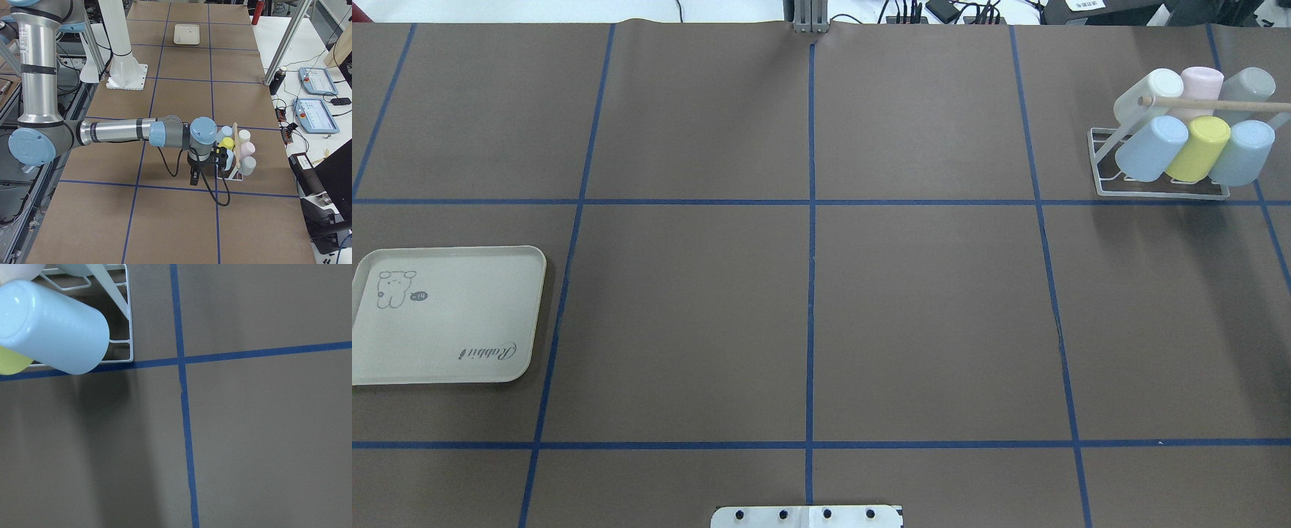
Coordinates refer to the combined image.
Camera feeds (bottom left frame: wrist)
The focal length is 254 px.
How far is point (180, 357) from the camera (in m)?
0.35
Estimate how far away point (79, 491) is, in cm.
36.0
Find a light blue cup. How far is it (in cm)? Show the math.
Position in the image: (55, 328)
Edges: (36, 360), (63, 294)
Size in the image = √((63 − 36)² + (360 − 294)²) = 71 px
Real size ≈ 6.3 cm
Distance = focal length × real size ÷ size in the image = 254 × 6.3 ÷ 71 = 22.5 cm
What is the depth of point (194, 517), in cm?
35.8
